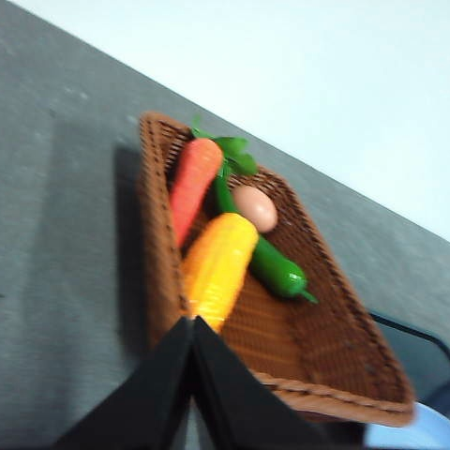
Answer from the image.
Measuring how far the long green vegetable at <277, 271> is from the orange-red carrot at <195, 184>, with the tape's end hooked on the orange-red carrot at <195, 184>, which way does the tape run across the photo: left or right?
Right
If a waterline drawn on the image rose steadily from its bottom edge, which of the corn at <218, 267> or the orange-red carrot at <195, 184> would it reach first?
The corn
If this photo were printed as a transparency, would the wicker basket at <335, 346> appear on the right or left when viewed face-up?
Right
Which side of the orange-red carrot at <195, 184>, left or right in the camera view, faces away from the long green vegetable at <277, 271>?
Left
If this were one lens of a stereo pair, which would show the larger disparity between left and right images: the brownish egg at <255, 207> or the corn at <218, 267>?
The corn
